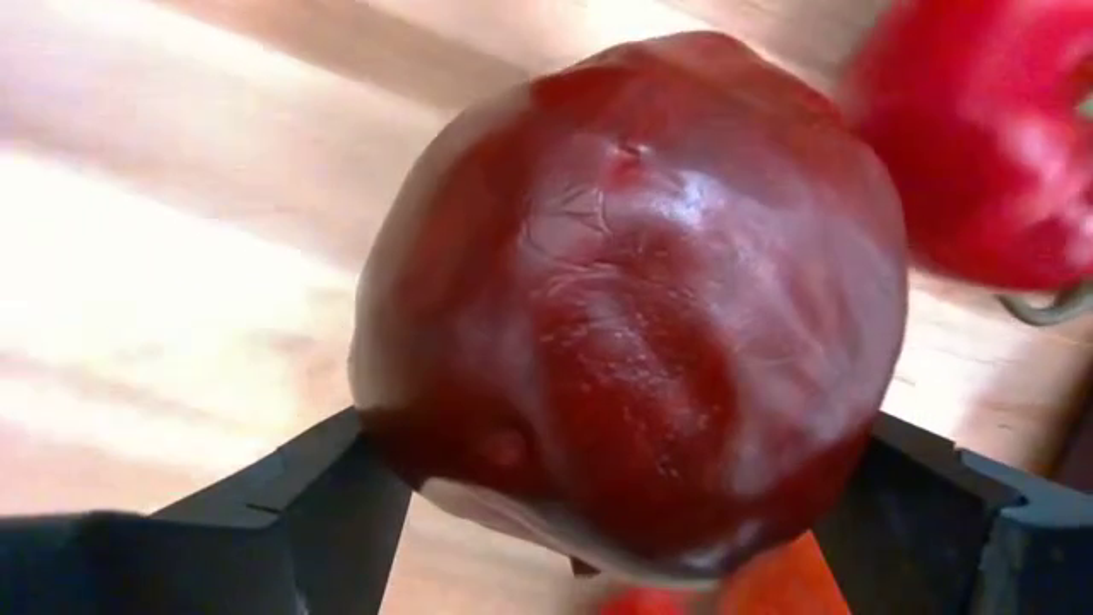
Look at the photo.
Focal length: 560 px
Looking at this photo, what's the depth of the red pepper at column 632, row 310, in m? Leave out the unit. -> 0.063
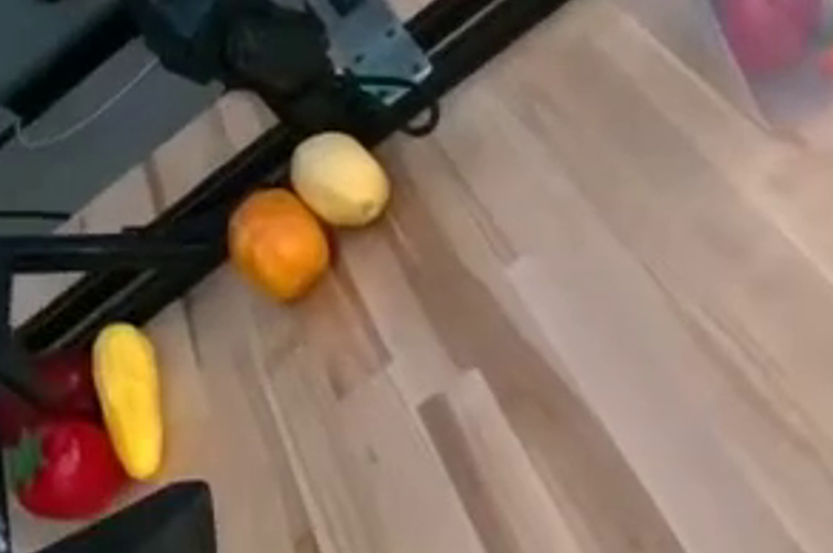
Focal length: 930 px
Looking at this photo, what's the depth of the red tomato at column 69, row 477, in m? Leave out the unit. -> 0.600
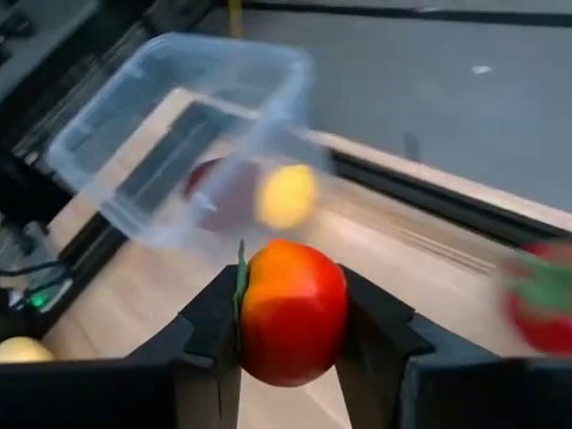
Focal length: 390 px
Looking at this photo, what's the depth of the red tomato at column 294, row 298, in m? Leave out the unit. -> 0.080
